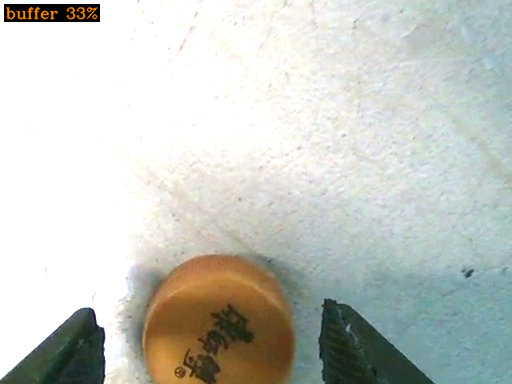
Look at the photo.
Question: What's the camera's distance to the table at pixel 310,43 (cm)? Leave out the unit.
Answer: 10.6

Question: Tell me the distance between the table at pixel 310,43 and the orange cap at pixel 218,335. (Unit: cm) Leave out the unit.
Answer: 6.1

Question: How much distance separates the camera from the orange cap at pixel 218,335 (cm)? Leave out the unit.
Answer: 9.8

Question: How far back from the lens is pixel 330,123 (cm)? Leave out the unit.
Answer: 10.7

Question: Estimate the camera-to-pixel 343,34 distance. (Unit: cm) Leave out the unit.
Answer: 10.6

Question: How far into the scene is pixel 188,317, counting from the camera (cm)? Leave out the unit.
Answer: 9.7

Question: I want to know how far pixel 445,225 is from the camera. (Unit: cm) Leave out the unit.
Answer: 11.1

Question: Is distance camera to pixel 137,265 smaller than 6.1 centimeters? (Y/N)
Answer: N

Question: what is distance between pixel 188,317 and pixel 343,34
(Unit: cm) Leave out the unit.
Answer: 6.4

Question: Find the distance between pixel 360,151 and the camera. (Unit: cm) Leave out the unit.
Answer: 10.8

